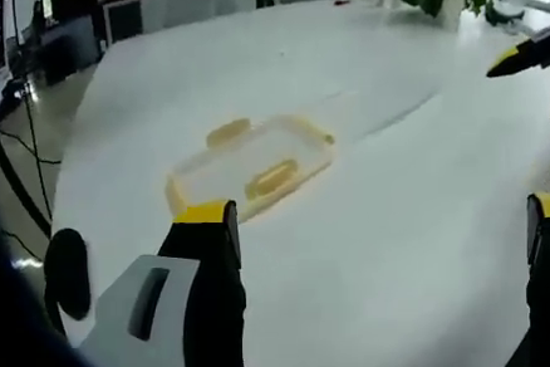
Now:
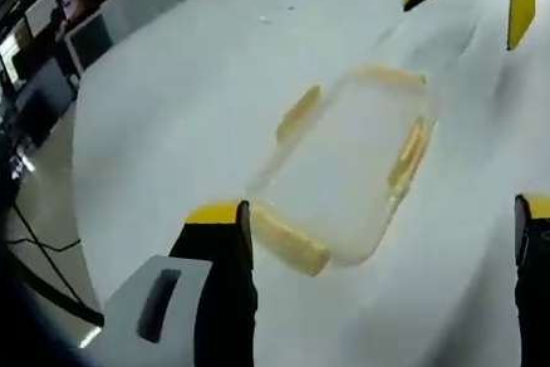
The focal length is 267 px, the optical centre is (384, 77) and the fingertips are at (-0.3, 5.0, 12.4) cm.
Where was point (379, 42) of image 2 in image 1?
[327, 99]
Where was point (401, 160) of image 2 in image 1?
[257, 183]
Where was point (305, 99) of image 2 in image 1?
[233, 125]
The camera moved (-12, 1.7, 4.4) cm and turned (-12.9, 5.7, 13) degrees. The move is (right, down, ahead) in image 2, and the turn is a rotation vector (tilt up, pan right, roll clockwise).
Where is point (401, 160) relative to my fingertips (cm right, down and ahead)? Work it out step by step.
In image 1: (257, 183)
Lens distortion: too large to triangulate
Depth ≈ 16.1 cm
Right of the camera ≈ 1.0 cm
Down from the camera ≈ 5.2 cm
From the fingertips = (right, down, depth) - fingertips = (1.0, 5.2, 16.1) - (-0.3, 5.0, 12.4) = (1.3, 0.2, 3.7) cm
If I closed now, would that point be between the fingertips? no
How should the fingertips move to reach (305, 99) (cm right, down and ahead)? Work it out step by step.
In image 1: (233, 125)
Lens distortion: too large to triangulate
Depth ≈ 21.2 cm
Right of the camera ≈ -6.5 cm
Down from the camera ≈ 1.8 cm
From the fingertips = (right, down, depth) - fingertips = (-6.5, 1.8, 21.2) - (-0.3, 5.0, 12.4) = (-6.2, -3.2, 8.8) cm
If I closed now, would that point be between the fingertips? no
